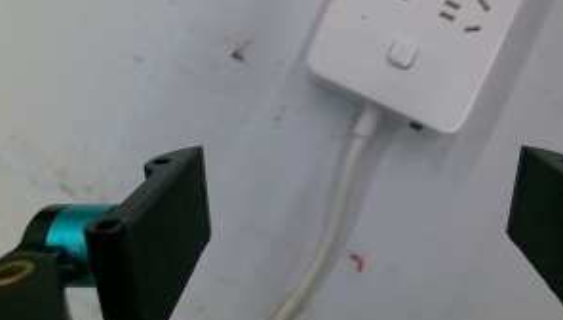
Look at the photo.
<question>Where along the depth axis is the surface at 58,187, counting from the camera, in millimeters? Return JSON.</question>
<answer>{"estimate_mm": 253}</answer>
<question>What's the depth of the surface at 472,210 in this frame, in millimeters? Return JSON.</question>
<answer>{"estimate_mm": 226}</answer>
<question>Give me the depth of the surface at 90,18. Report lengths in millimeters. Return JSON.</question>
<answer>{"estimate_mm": 251}</answer>
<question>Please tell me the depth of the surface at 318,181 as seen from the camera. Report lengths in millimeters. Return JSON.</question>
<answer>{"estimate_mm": 236}</answer>
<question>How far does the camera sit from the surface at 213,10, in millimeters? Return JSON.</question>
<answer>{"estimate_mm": 242}</answer>
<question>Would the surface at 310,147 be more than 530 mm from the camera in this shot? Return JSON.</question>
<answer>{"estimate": false}</answer>
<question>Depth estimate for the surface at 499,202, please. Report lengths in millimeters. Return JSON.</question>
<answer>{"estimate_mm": 225}</answer>
